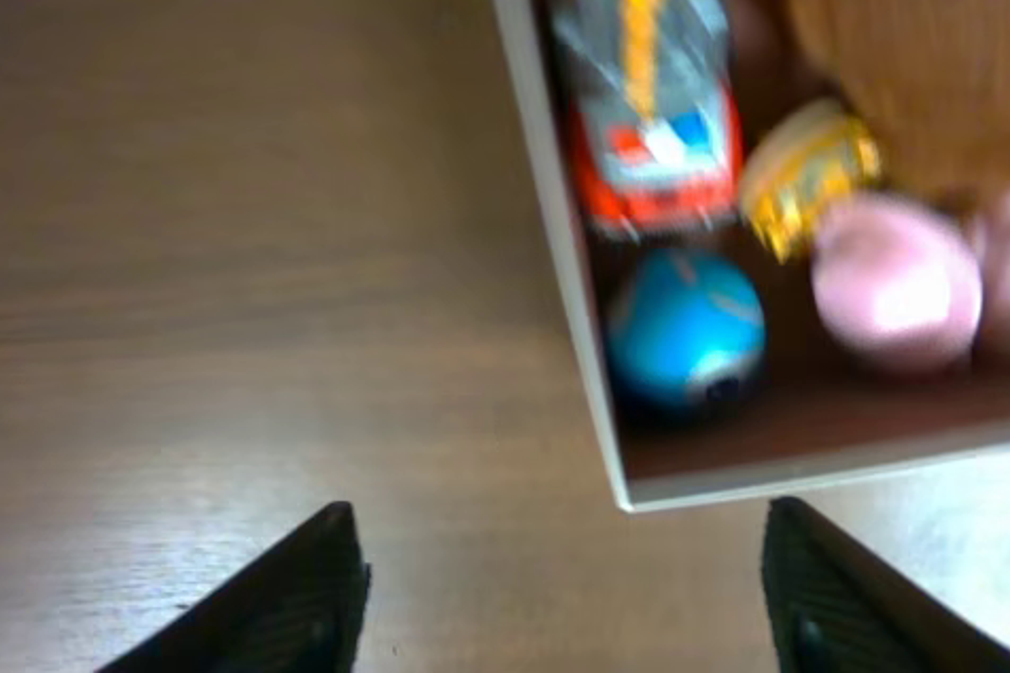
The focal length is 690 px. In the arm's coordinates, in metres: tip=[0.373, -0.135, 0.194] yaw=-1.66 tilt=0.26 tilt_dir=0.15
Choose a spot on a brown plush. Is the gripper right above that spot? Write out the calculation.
Brown plush: pixel (981, 13)
Where the gripper would land: (591, 327)
Gap right in the picture ≈ 0.105 m
Gap up in the picture ≈ 0.090 m
Picture right, in the arm's axes = (cos(yaw), sin(yaw)) = (cos(-1.66), sin(-1.66)) = (-0.089, -0.996)
Picture up, in the arm's axes = (-sin(yaw), cos(yaw)) = (0.996, -0.089)
Move = gap right × picture right + gap up × picture up = 0.105 × (-0.089, -0.996) + 0.090 × (0.996, -0.089) = (0.080, -0.113) m
Goal = tip + move = (0.373, -0.135) + (0.080, -0.113) = (0.453, -0.248) m
Length of the move = √(0.080² + (-0.113)²) = 0.138 m
Lined up (within 0.02 m)? 0.138 ≥ 0.02, so no
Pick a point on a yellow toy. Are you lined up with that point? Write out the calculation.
Yellow toy: pixel (815, 160)
Where the gripper would land: (591, 327)
Gap right in the picture ≈ 0.075 m
Gap up in the picture ≈ 0.050 m
Picture right, in the arm's axes = (cos(yaw), sin(yaw)) = (cos(-1.66), sin(-1.66)) = (-0.089, -0.996)
Picture up, in the arm's axes = (-sin(yaw), cos(yaw)) = (0.996, -0.089)
Move = gap right × picture right + gap up × picture up = 0.075 × (-0.089, -0.996) + 0.050 × (0.996, -0.089) = (0.043, -0.079) m
Goal = tip + move = (0.373, -0.135) + (0.043, -0.079) = (0.416, -0.214) m
Length of the move = √(0.043² + (-0.079)²) = 0.090 m
Lined up (within 0.02 m)? 0.090 ≥ 0.02, so no
